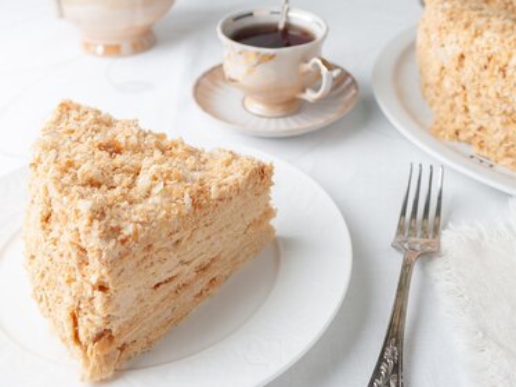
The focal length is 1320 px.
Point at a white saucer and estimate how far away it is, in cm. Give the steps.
Pixel: (271, 127)
Endpoints: (197, 102), (352, 108)
Size in pixels = √((352 − 197)² + (108 − 102)²) = 155 px
Actual size ≈ 10.4 cm
Depth = focal length × actual size ÷ size in pixels = 1320 × 10.4 ÷ 155 = 88.6 cm
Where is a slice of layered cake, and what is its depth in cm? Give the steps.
Pixel: (133, 230)
Endpoints: (44, 313), (230, 152)
Size in pixels = √((230 − 44)² + (313 − 152)²) = 246 px
Actual size ≈ 12.8 cm
Depth = focal length × actual size ÷ size in pixels = 1320 × 12.8 ÷ 246 = 68.7 cm
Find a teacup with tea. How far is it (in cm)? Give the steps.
Pixel: (275, 60)
Endpoints: (222, 21), (327, 94)
Size in pixels = √((327 − 222)² + (94 − 21)²) = 128 px
Actual size ≈ 8.4 cm
Depth = focal length × actual size ÷ size in pixels = 1320 × 8.4 ÷ 128 = 86.6 cm
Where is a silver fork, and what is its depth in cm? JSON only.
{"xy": [389, 360], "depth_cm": 67.8}
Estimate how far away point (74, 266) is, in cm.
66.6
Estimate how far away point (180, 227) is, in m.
0.686
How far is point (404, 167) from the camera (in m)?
0.843
